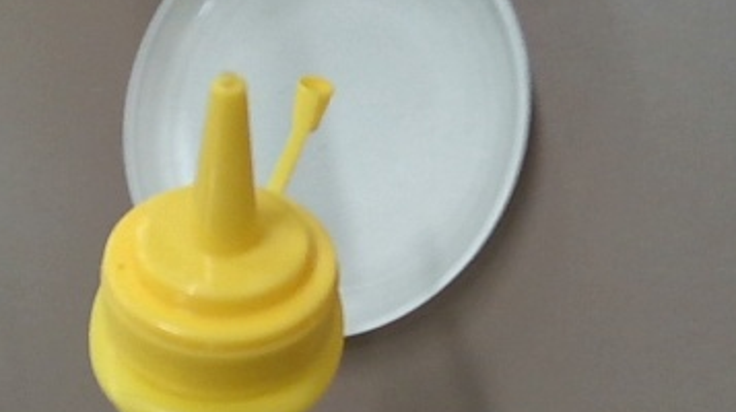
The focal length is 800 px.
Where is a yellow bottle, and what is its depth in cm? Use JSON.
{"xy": [215, 324], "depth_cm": 12.1}
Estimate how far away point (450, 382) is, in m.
0.329
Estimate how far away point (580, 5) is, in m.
0.325
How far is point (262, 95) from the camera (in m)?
0.393
